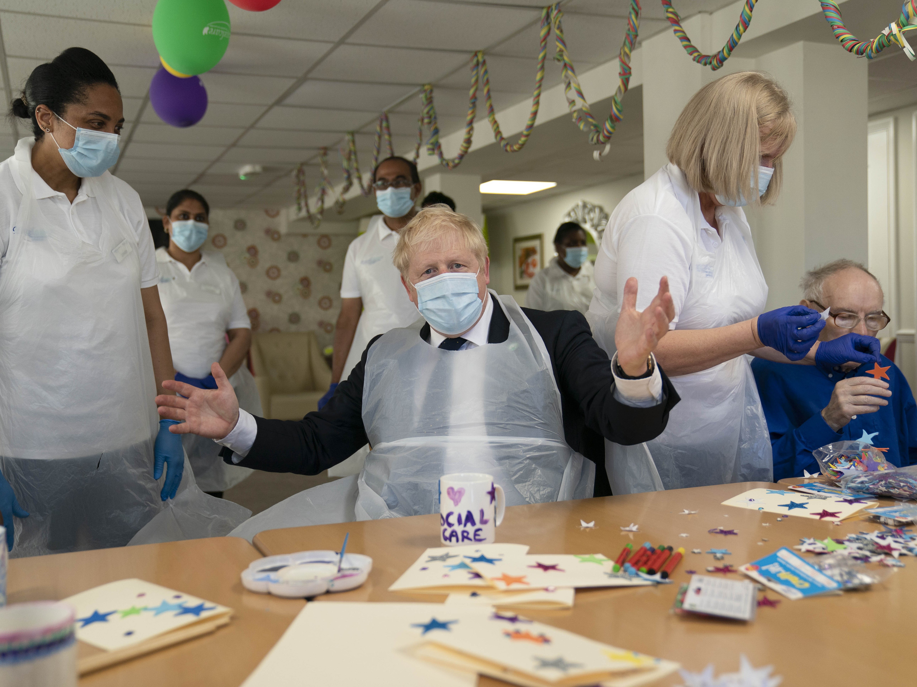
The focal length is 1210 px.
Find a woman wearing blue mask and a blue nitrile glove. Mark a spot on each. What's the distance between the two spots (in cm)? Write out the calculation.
Woman wearing blue mask: at (705, 288), depth ≈ 224.2 cm
Blue nitrile glove: at (168, 457), depth ≈ 239.6 cm
Offset in the image plane ≈ 108.0 cm
Depth offset = 239.6 - 224.2 = 15.4 cm
Distance = √(offset in the image plane² + depth offset²) = √(108.0² + 15.4²) = 109.1 cm
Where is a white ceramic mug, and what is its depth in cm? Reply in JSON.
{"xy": [469, 508], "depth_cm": 172.3}
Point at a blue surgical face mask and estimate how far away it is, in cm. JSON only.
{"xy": [89, 151], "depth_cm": 228.0}
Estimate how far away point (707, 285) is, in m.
2.25
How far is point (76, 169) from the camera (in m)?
2.29
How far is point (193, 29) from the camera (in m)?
3.22
